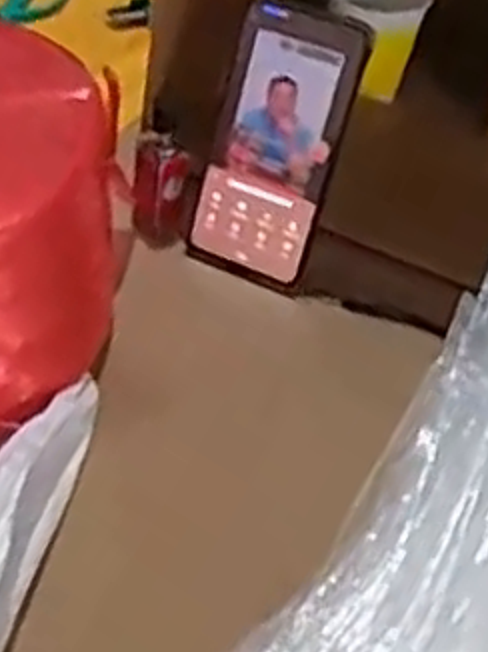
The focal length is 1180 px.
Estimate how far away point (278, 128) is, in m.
0.684
